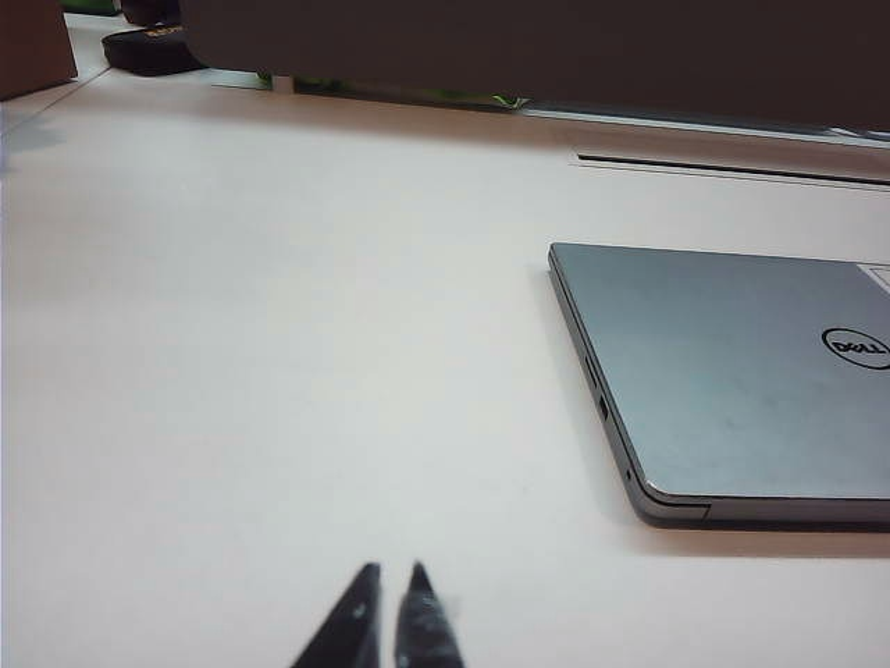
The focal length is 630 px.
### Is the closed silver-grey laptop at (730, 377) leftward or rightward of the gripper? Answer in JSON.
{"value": "right"}

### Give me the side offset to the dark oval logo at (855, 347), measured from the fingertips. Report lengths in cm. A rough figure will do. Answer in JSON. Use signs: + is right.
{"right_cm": 24}

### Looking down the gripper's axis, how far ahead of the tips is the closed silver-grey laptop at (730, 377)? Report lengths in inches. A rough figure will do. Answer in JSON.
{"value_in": 9}

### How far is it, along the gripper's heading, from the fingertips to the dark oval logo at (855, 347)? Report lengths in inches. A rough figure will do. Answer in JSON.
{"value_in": 10}

